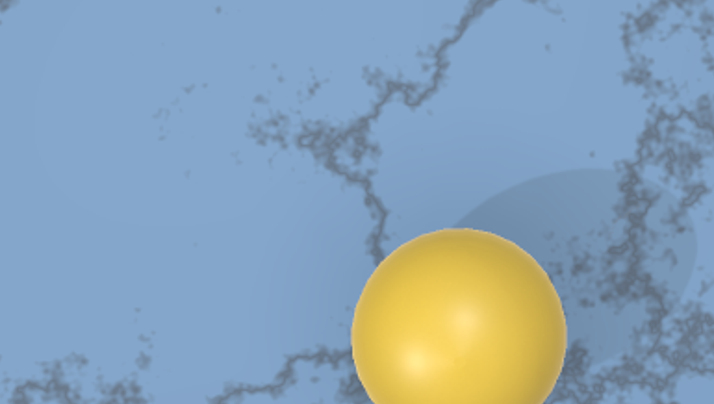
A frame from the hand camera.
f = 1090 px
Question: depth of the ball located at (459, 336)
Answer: 0.260m

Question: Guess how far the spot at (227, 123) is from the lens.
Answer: 0.316m

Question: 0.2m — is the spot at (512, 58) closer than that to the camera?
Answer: Nope

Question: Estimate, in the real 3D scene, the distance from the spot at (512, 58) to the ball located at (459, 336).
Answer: 0.089m

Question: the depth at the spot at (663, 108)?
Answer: 0.304m

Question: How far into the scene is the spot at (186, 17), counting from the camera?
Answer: 0.314m

